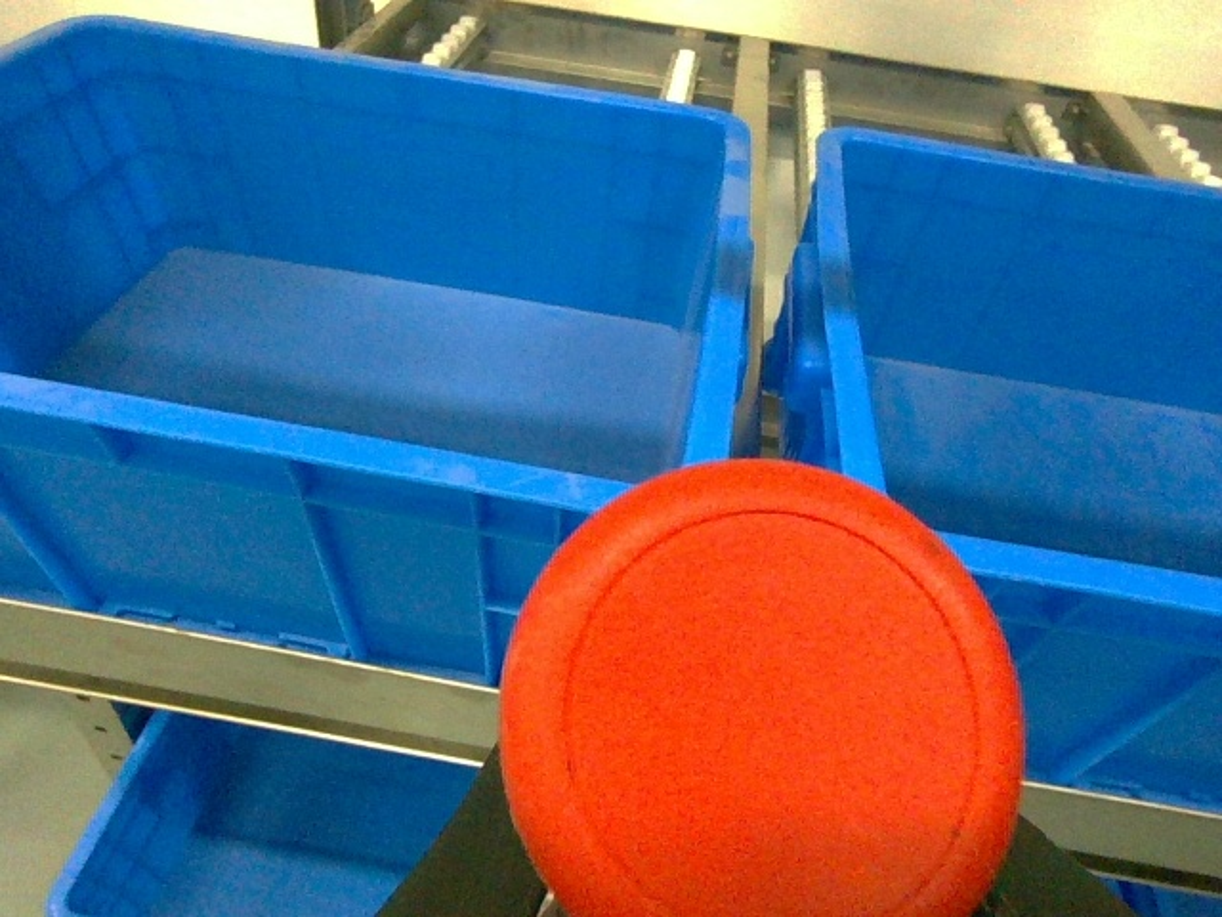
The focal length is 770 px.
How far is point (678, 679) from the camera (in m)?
0.063
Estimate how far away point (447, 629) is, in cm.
32.1
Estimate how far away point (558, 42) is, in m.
1.003
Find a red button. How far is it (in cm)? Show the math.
Pixel: (760, 717)
Endpoints: (503, 688), (1016, 688)
Span in pixels = 1016 - 503 = 513 px
Actual span ~ 4.3 cm
Depth = focal length * actual span / span in pixels = 770 * 4.3 / 513 = 6.5 cm
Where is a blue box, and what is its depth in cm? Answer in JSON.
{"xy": [354, 323], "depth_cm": 53.2}
